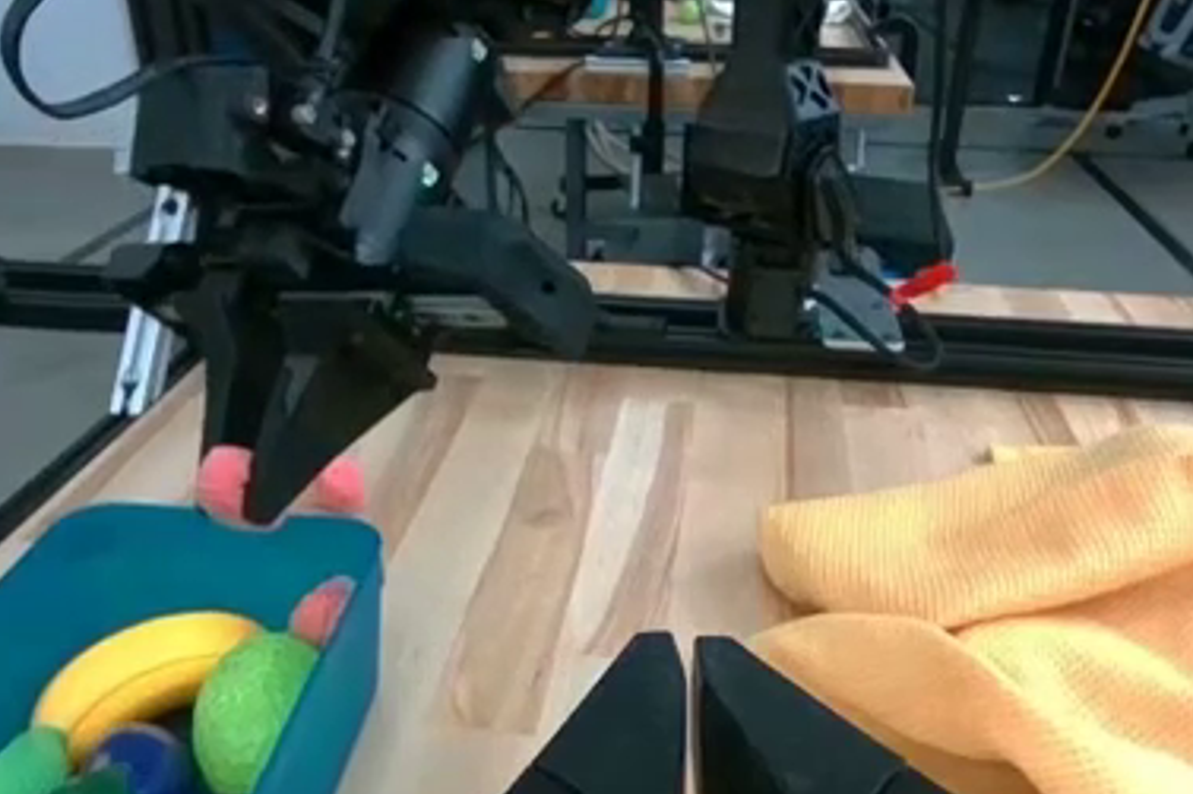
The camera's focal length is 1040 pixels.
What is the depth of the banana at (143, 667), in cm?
37.8
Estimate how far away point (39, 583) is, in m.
0.37
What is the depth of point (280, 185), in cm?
31.7
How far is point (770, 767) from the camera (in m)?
0.08
